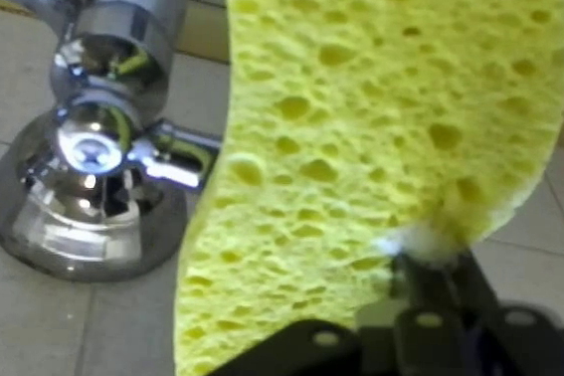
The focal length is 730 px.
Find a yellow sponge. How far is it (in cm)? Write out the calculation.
Location: (403, 34)
Opposite edges: (222, 152), (536, 183)
Size in pixels = sqrt((536 - 222)**2 + (183 - 152)**2) = 316 px
Physical size ~ 6.2 cm
Depth = focal length * physical size / size in pixels = 730 * 6.2 / 316 = 14.3 cm
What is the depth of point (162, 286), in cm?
25.8
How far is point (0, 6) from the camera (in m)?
0.341
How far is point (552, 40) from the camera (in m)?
0.135
